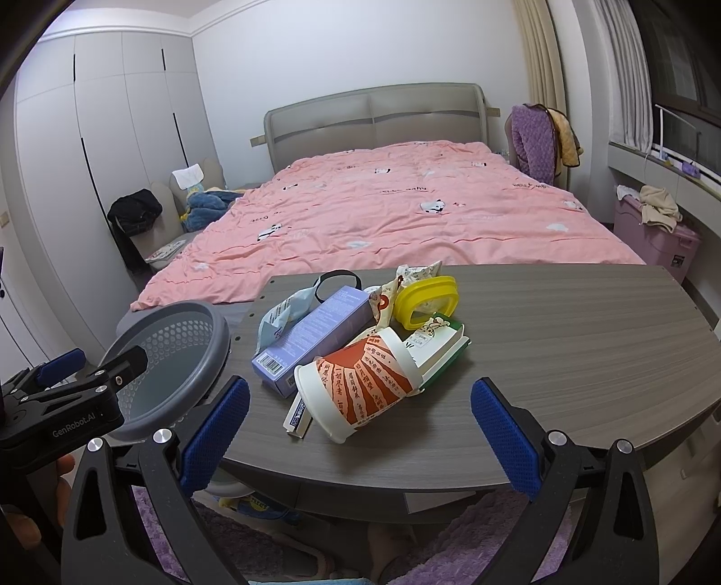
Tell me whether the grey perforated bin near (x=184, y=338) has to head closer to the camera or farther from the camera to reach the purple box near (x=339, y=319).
closer

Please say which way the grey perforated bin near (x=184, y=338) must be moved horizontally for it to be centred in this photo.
right

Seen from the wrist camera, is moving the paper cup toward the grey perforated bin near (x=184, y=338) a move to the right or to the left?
left

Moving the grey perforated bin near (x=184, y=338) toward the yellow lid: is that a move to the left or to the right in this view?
right

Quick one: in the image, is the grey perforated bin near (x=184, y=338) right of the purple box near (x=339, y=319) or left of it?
left

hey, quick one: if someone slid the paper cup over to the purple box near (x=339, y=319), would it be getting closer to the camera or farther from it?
farther

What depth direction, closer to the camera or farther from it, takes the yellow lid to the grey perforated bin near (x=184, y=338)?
farther

